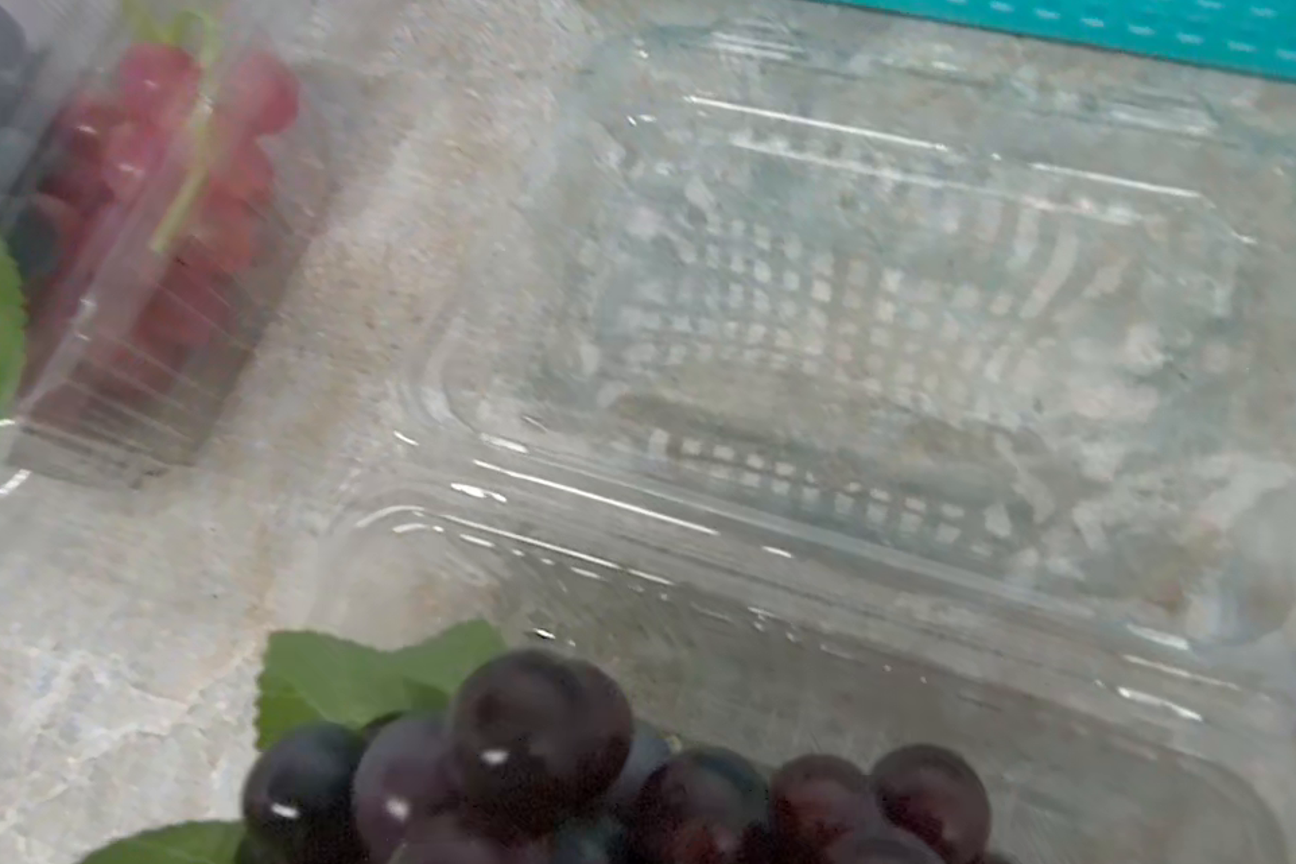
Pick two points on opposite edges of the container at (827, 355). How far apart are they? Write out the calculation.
Physical size ≈ 24.0 cm
Opposite edges: (310, 564), (1287, 726)
Size in the image = sqrt((1287 - 310)^2 + (726 - 564)^2) = 990 px
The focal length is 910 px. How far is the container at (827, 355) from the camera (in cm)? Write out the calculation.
Distance = focal length * physical size / size in the image = 910 * 24.0 / 990 = 22.1 cm
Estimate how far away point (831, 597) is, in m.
0.22
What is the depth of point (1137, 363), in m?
0.22
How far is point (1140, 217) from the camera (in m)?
0.23
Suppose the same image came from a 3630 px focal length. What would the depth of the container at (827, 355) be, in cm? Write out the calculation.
Distance = focal length * physical size / size in the image = 3630 * 24.0 / 990 = 88.0 cm
